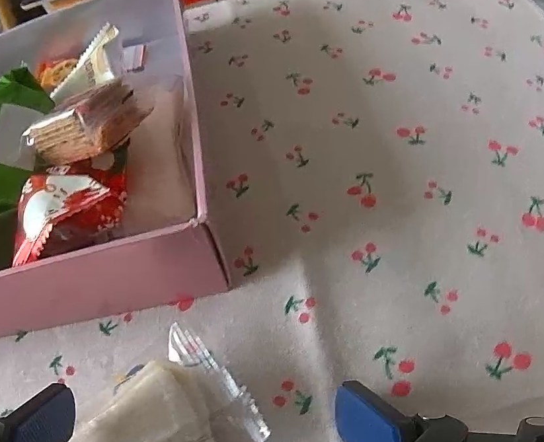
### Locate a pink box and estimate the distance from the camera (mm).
[20, 312], 172 mm

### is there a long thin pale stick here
No.

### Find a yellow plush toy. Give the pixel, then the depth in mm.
Not visible.

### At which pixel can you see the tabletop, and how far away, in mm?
[435, 133], 218 mm

